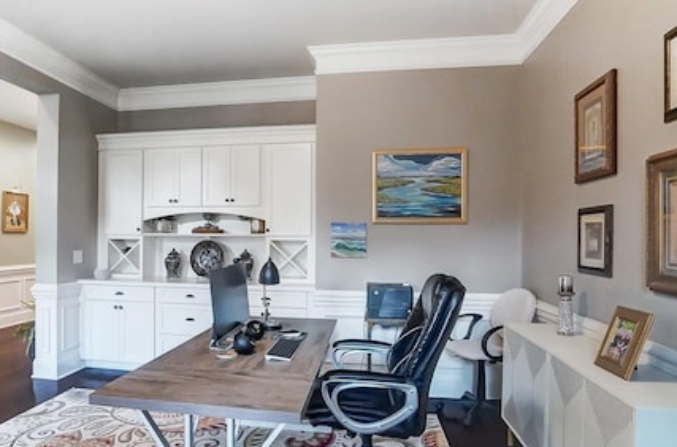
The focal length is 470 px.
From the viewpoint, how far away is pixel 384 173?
3968mm

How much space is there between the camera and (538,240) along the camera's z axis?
3578 mm

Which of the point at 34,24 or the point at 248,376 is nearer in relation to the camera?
the point at 248,376

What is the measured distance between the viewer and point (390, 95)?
158 inches

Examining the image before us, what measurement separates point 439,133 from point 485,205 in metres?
0.68

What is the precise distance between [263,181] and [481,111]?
194 centimetres

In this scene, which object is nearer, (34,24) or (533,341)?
(533,341)

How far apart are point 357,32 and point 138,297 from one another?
9.79ft

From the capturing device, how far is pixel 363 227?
3.98 m

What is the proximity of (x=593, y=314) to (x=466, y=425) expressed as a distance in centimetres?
122

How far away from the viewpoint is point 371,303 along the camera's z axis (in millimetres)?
3749

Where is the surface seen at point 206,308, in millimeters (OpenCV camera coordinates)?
(-1209, 776, 4161)

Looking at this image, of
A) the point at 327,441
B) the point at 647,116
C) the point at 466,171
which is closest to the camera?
the point at 647,116

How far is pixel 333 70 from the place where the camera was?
403 cm

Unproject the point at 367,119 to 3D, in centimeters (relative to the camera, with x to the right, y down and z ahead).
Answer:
(22, -86, 401)

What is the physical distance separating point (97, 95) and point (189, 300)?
2269 millimetres

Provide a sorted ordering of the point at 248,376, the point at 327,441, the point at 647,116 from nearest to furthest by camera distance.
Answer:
1. the point at 248,376
2. the point at 647,116
3. the point at 327,441

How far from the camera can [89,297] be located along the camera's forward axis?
4266 millimetres

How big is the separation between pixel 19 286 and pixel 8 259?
0.42 meters

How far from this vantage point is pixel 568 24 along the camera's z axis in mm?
3117

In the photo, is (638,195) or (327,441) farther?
(327,441)

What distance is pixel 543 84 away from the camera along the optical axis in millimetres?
3486

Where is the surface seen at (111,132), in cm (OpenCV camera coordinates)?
(-242, -97, 481)
